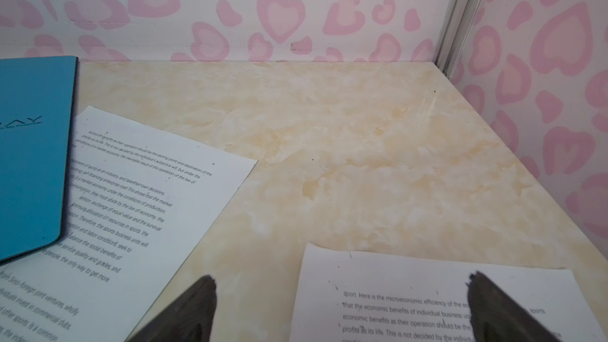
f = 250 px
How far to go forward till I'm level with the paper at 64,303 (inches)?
1.5 in

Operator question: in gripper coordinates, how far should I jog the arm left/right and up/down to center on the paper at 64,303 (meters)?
Left by 0.169 m, down by 0.065 m

